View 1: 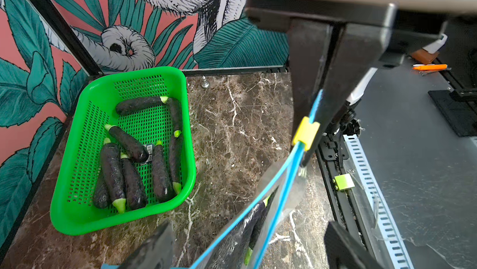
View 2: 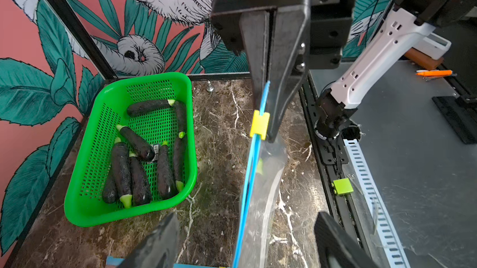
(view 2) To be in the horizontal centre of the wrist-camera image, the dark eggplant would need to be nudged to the right.
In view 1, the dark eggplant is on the left.
